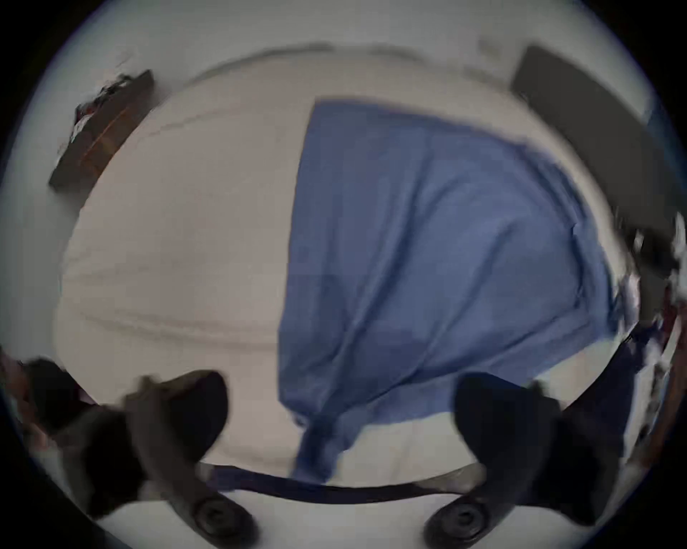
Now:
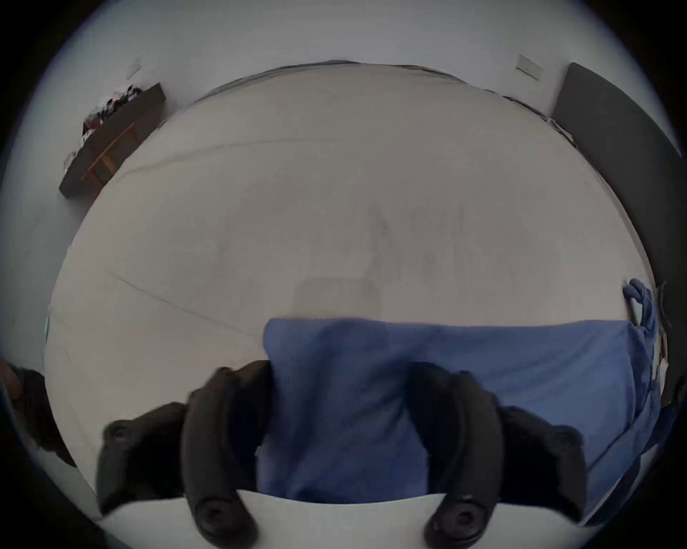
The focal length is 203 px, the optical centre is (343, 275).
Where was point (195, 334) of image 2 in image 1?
[274, 162]
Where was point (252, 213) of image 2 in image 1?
[294, 121]
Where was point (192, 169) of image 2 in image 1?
[233, 113]
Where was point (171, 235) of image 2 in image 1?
[237, 138]
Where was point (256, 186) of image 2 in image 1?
[291, 112]
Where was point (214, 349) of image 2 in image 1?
[288, 163]
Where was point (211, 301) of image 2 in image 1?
[282, 150]
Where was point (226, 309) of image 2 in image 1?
[292, 150]
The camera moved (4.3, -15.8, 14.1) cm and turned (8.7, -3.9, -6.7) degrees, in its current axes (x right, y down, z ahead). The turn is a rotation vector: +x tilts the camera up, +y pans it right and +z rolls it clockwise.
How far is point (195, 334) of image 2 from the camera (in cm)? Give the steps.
In image 1: (274, 162)
Lens distortion: too large to triangulate
Depth ≈ 11.2 cm
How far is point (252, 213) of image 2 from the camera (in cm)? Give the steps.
In image 1: (294, 121)
Lens distortion: too large to triangulate
Depth ≈ 15.5 cm
